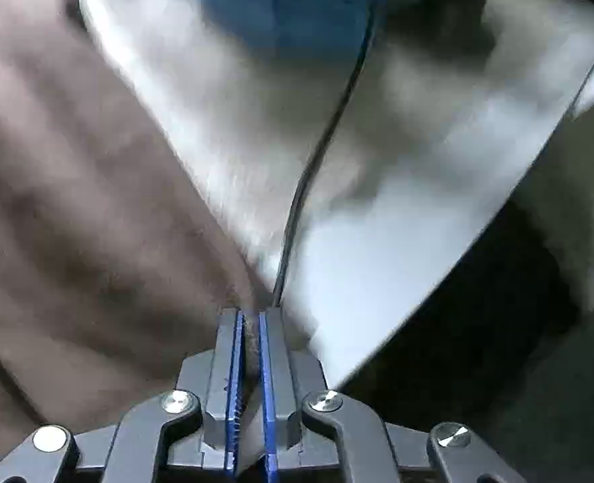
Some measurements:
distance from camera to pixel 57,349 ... 13.0 cm
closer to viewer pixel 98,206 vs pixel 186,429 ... pixel 186,429
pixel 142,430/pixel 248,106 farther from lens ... pixel 248,106
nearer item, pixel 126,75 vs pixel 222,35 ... pixel 126,75
